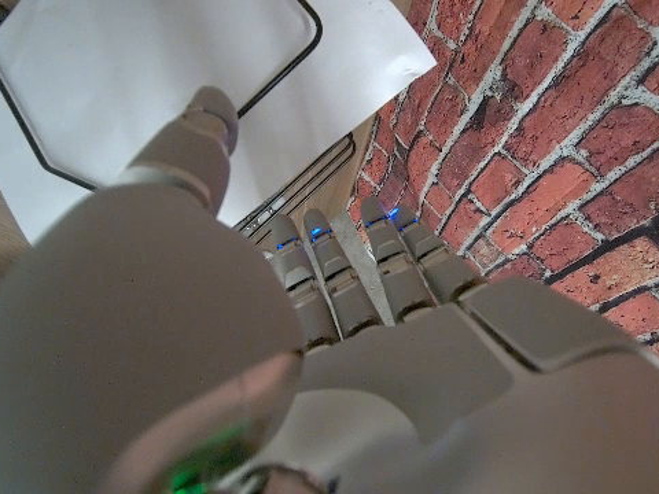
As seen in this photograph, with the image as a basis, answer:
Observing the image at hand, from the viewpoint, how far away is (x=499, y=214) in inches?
20.49

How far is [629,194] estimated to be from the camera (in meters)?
0.36

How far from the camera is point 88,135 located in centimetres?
20.4

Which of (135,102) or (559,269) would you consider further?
(559,269)

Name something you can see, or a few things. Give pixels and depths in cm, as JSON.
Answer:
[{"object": "sheet", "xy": [169, 76], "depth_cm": 19.4}]

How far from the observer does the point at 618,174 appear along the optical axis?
36.3 centimetres

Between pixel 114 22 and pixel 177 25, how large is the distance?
0.136ft

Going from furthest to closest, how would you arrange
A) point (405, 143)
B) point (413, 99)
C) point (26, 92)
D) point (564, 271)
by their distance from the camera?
point (405, 143) > point (413, 99) > point (564, 271) > point (26, 92)

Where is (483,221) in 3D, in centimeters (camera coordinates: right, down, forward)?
(29.1, -4.3, 54.9)

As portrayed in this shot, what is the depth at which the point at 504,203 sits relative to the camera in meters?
0.51

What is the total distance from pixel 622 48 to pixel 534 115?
0.11 meters

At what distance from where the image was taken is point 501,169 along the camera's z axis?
484mm

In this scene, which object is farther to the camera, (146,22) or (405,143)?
(405,143)

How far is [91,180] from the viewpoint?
202mm

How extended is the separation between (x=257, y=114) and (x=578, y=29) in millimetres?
393

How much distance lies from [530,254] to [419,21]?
1.331 feet

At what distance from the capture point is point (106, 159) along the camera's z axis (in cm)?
20.1

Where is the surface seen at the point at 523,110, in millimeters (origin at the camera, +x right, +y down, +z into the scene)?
(278, -178, 417)
